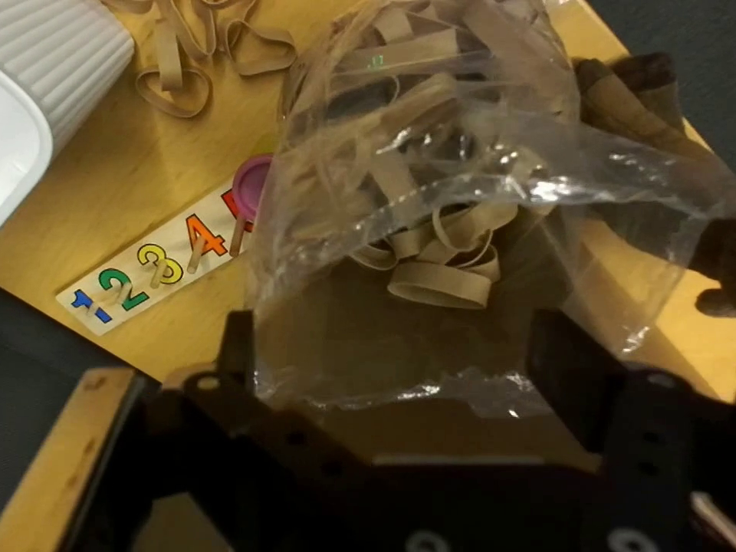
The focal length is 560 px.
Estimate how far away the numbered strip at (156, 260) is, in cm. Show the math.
True size ≈ 5.2 cm
Edges: (142, 238), (176, 290)
Size in the image = √((176 - 142)² + (290 - 238)²) = 62 px
Depth = focal length × true size / size in the image = 560 × 5.2 / 62 = 47.0 cm
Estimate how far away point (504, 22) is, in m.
0.250
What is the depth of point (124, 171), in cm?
41.7
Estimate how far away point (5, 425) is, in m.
0.456
